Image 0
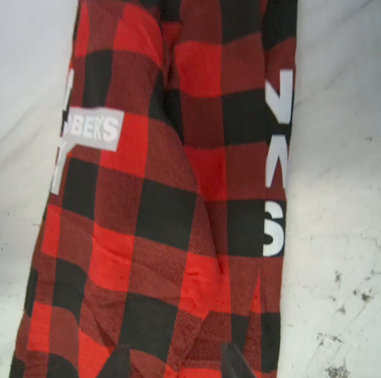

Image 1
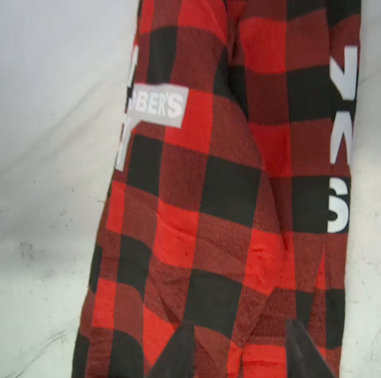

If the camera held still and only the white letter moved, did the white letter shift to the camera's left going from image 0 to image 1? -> no
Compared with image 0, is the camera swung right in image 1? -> no
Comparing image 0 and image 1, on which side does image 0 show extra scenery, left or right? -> right
